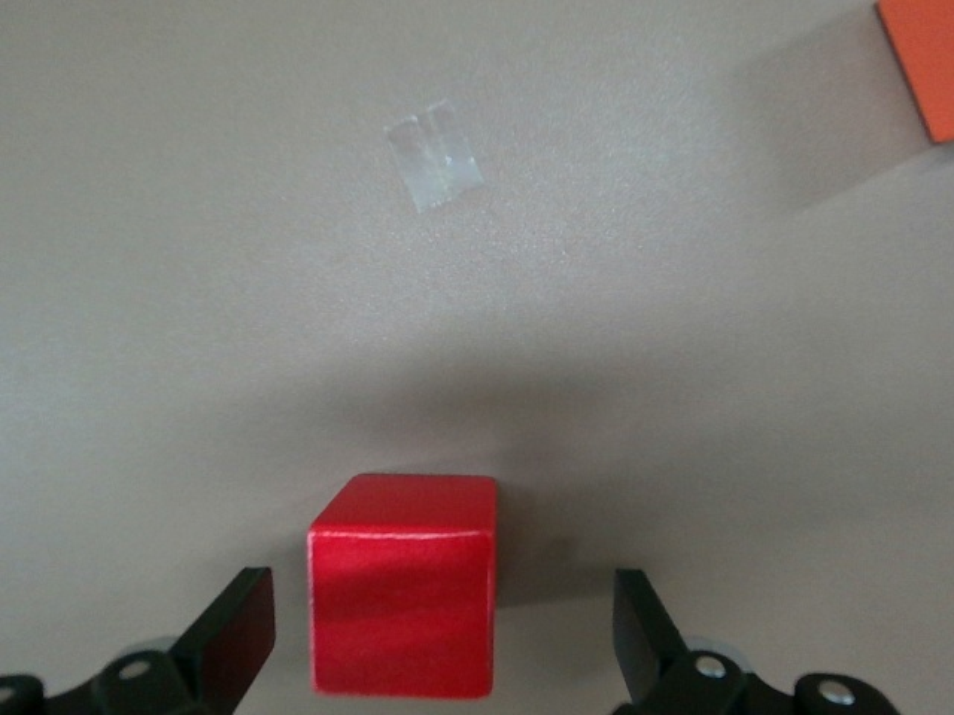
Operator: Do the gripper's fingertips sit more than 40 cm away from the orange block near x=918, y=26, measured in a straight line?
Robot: no
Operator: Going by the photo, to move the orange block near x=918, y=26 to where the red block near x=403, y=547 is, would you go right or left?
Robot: left
